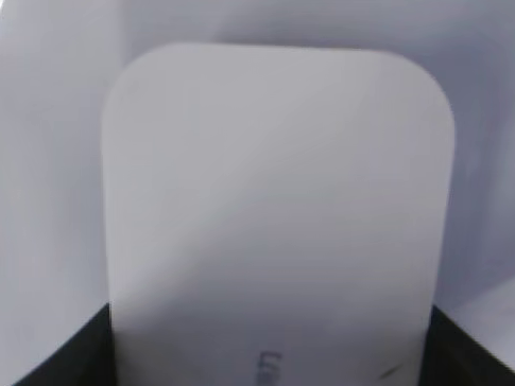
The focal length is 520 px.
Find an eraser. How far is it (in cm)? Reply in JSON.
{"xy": [278, 197], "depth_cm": 9.2}
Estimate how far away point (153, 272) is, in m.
0.097
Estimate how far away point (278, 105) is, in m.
0.088
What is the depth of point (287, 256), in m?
0.095
